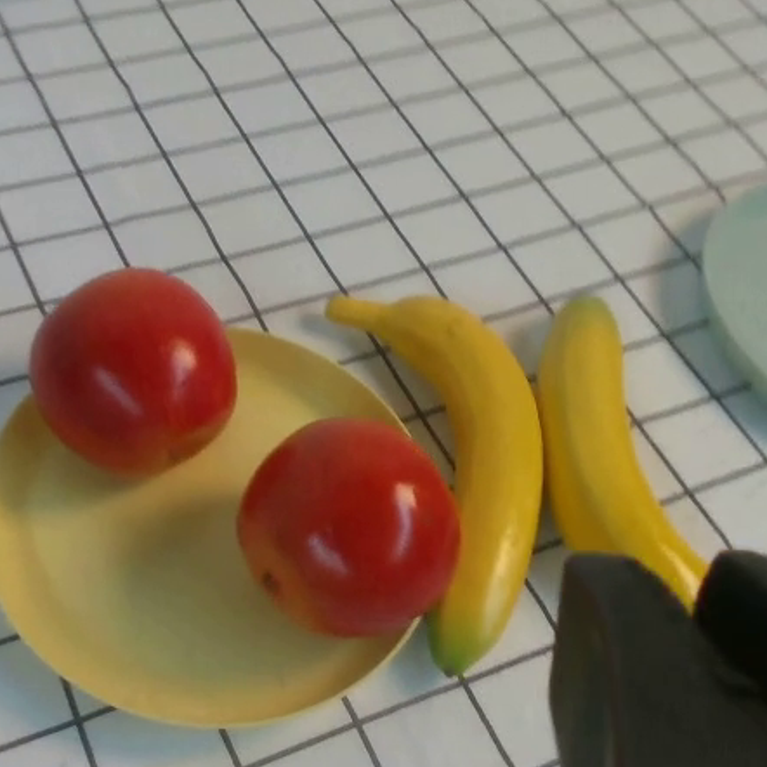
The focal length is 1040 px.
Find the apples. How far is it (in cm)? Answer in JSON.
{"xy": [132, 367], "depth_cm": 39.0}
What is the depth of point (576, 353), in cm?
47.6
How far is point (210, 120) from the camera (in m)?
0.600
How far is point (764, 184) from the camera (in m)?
0.585
